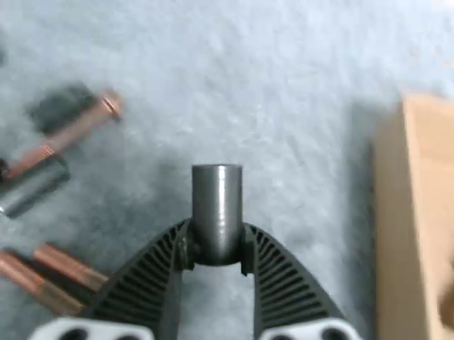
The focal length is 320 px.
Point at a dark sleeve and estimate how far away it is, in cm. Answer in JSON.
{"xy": [216, 209], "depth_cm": 11.0}
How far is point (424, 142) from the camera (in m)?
0.210
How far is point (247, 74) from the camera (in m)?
0.229
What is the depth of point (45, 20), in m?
0.222
